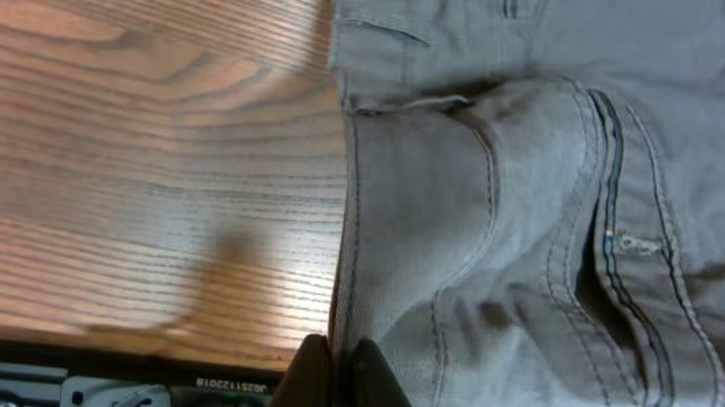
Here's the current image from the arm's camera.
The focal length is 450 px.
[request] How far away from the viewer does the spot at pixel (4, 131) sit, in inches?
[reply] 8.9
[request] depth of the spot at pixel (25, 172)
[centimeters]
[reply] 23.5
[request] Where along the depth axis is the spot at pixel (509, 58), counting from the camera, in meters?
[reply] 0.259
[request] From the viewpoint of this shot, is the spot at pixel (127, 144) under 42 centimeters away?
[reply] Yep.
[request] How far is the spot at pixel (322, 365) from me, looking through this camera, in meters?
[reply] 0.078
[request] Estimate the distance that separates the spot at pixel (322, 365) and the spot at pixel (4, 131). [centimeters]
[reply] 24.5
